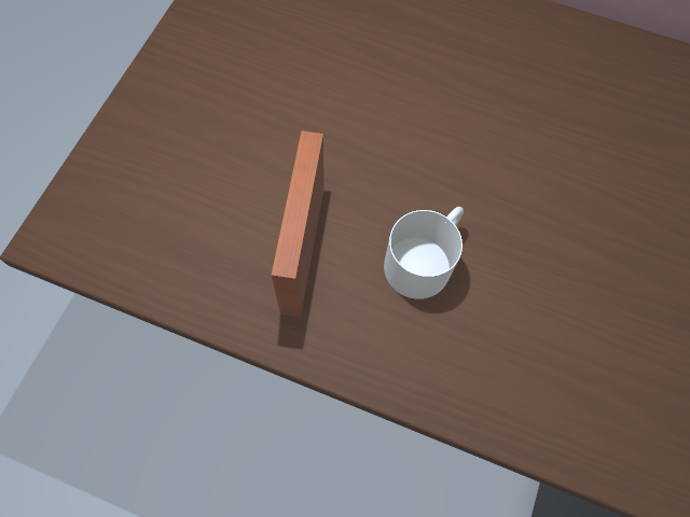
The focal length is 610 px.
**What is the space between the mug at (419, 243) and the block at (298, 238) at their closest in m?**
0.094 m

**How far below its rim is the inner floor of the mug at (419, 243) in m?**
0.077 m

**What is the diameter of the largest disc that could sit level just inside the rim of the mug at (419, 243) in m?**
0.083 m

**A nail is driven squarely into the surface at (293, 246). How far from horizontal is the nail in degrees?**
90 degrees

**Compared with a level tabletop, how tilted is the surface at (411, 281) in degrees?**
90 degrees

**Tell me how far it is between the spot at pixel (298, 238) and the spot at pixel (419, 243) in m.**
0.209 m

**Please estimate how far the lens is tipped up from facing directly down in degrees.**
23 degrees

